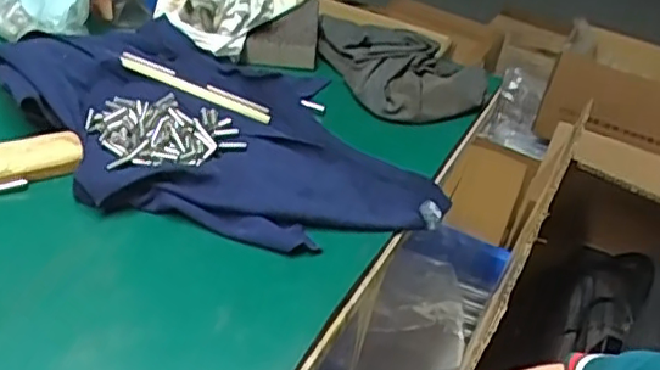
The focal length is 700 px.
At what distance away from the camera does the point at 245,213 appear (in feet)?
1.529

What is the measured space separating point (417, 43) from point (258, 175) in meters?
0.244

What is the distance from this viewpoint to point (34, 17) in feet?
2.009

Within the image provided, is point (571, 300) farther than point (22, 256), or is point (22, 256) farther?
point (571, 300)

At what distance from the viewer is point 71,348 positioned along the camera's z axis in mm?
381

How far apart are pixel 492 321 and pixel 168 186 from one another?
263 millimetres

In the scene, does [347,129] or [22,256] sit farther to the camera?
[347,129]

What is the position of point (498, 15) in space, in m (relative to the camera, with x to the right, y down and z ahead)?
(0.565, -0.570, 2.358)

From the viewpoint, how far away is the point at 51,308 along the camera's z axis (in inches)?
15.85

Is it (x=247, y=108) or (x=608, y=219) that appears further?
(x=608, y=219)

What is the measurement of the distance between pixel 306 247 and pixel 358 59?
236mm

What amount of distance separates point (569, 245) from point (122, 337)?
0.535m

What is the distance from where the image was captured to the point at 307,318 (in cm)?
42.0

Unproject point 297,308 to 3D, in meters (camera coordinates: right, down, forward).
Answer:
(-0.020, 0.075, 0.427)

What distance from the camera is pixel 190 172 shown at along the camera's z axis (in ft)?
1.562

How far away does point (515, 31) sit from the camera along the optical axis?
2296 mm

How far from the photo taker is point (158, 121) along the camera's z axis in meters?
0.512

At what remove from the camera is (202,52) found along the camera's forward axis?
612 mm

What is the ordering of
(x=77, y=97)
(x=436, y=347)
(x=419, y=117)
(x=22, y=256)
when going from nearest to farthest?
(x=22, y=256)
(x=77, y=97)
(x=419, y=117)
(x=436, y=347)

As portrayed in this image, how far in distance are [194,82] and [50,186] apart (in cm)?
14.5

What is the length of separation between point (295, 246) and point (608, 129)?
41.63 inches

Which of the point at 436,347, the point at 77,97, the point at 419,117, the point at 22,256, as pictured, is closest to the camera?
the point at 22,256

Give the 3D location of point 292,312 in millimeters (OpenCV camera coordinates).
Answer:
(-23, 77, 425)
